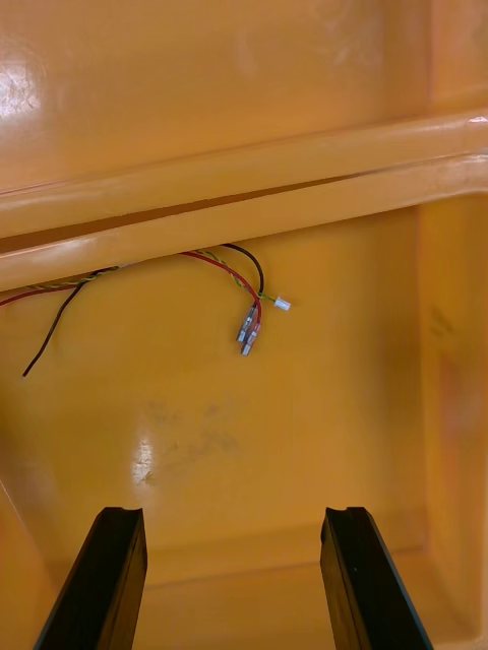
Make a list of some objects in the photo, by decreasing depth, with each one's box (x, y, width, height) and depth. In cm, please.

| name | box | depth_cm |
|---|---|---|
| wire harness with connectors | [0, 244, 291, 133] | 24.2 |
| yellow plastic bin | [0, 0, 488, 650] | 15.6 |

